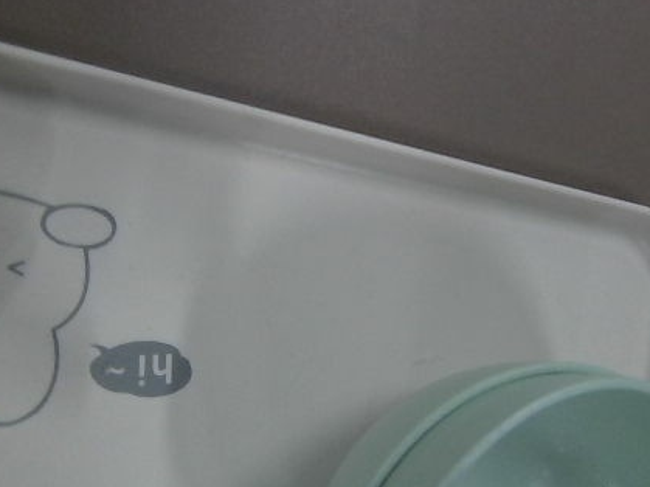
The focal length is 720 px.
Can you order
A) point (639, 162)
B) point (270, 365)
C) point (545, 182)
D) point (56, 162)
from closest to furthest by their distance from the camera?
point (56, 162) < point (270, 365) < point (545, 182) < point (639, 162)

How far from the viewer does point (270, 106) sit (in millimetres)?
223

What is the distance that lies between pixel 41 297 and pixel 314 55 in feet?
0.355

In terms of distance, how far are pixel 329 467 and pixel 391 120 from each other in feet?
0.379

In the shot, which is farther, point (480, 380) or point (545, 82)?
point (545, 82)

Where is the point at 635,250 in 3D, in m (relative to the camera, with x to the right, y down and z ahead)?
(0.121, 0.003, 0.278)

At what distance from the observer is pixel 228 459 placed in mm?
222

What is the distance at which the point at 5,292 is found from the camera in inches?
7.75

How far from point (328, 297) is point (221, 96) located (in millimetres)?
70

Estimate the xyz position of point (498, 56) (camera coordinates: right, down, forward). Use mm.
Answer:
(61, -66, 252)

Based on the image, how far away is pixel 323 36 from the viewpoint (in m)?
0.228

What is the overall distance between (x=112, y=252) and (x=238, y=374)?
0.173ft

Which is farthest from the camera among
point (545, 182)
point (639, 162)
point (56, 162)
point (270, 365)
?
point (639, 162)

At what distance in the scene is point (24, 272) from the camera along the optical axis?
0.198 meters

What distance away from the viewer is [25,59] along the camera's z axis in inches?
7.54

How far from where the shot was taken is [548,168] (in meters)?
0.262

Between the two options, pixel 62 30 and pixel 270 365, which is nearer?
pixel 62 30

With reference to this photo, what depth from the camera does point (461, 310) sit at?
25.0 cm

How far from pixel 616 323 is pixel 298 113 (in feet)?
0.491

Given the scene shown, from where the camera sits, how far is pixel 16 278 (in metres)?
0.198

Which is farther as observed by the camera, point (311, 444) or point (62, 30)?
point (311, 444)

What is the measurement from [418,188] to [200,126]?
7.5cm

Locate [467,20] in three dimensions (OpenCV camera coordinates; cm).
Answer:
(4.9, -7.7, 24.7)
